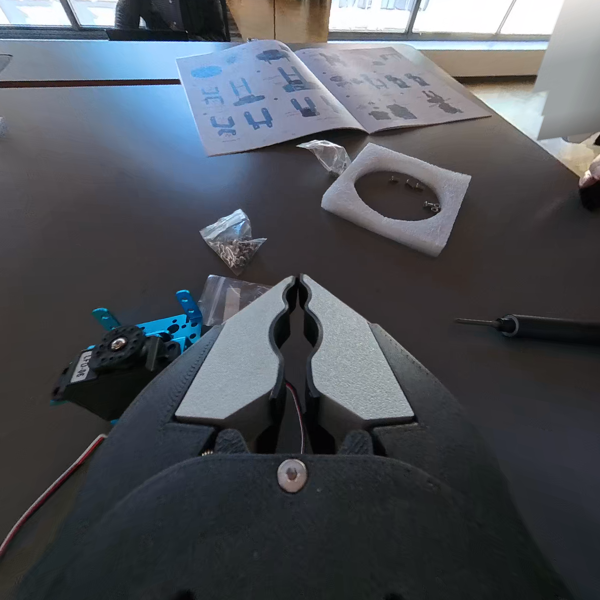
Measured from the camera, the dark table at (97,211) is 0.225 m away.
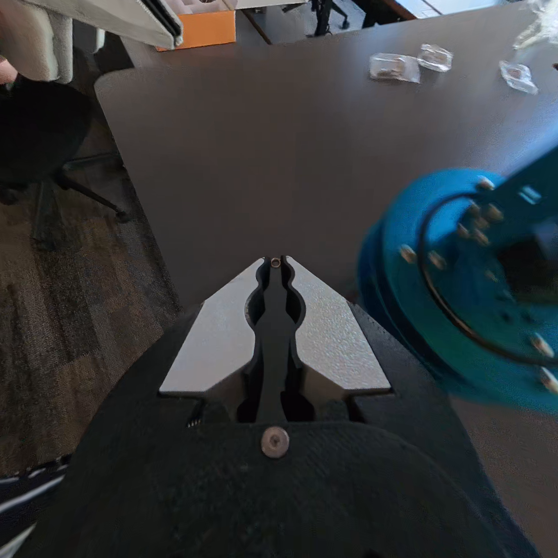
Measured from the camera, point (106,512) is 0.041 m away.
